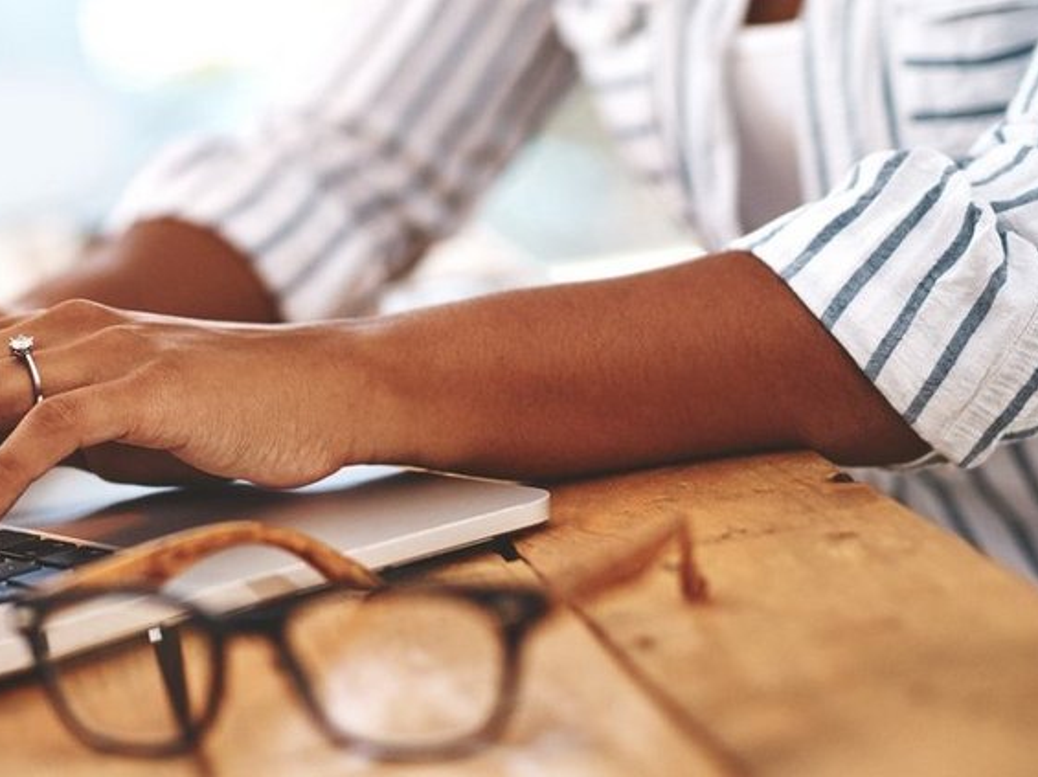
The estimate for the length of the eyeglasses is 6.5 inches.
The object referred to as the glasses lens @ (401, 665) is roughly 2.2 inches long.
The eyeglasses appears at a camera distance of 27.4 inches.
